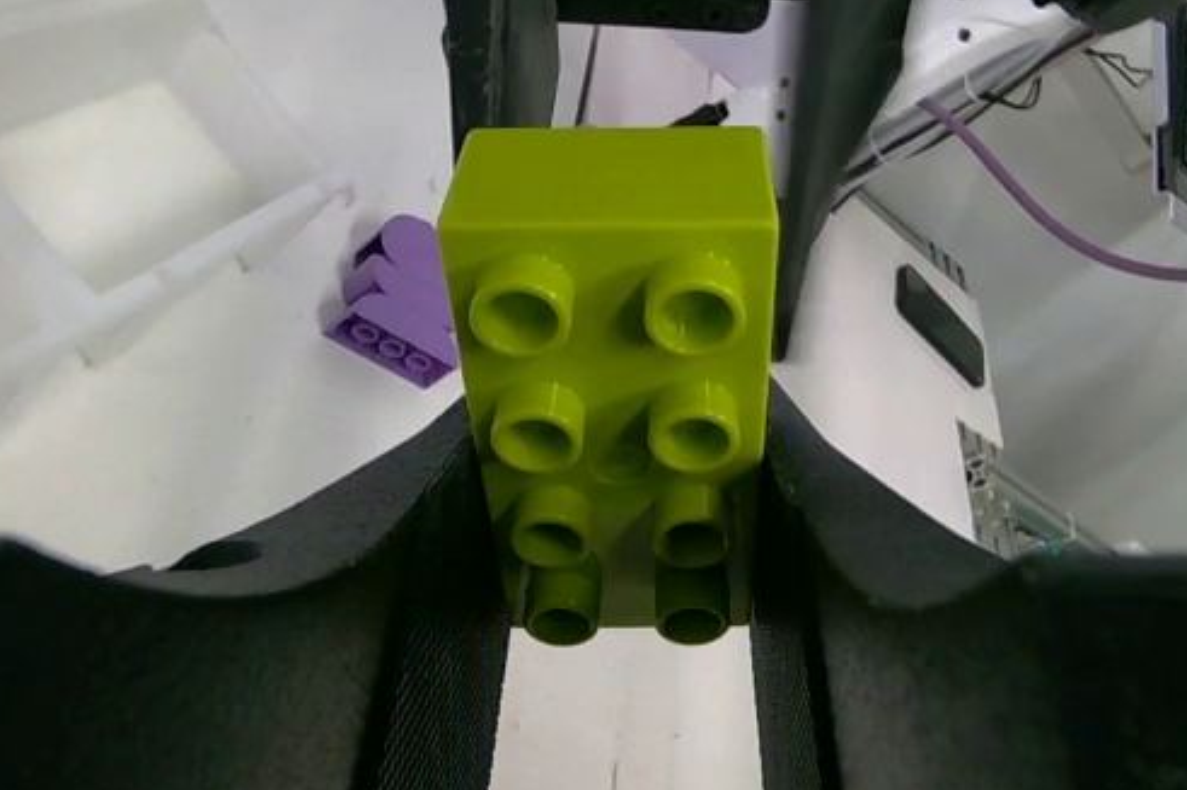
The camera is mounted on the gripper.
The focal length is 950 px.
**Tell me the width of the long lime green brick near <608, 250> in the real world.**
Around 3.1 centimeters

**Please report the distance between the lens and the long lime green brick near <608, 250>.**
Around 8.5 centimeters

